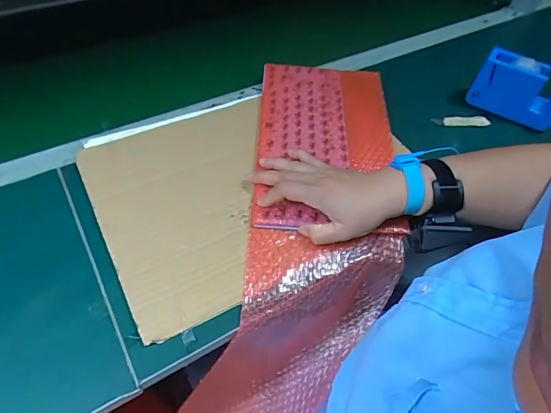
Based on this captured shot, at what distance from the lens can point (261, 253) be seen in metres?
0.43

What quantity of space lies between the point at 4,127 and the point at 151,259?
1.890 ft

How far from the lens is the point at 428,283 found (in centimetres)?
31.6

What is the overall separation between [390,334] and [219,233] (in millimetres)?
222

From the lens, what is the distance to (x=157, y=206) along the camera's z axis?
0.45 meters

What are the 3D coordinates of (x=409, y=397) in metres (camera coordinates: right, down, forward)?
(0.081, 0.115, 0.229)

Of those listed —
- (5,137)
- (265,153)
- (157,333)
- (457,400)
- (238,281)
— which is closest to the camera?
(457,400)

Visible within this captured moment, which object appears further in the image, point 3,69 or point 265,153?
point 3,69

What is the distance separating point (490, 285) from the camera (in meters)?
0.28

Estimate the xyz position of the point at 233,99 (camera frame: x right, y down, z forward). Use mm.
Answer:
(-66, -166, 591)

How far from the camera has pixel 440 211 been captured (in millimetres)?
439

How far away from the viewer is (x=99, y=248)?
0.42m

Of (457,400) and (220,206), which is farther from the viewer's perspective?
(220,206)

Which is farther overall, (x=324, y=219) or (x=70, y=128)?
(x=70, y=128)

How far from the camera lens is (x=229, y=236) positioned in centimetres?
43.7

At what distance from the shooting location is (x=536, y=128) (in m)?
0.59

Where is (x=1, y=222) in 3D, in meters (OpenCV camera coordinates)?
(-0.319, 0.019, 0.442)

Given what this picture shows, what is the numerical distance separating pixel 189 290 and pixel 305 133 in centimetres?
26.8

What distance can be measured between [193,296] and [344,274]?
0.16 metres

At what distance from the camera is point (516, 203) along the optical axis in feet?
1.44

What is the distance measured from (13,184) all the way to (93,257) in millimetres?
157

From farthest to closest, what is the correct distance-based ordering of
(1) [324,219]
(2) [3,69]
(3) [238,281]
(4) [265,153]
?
(2) [3,69] → (4) [265,153] → (1) [324,219] → (3) [238,281]

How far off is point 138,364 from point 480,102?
0.61 metres
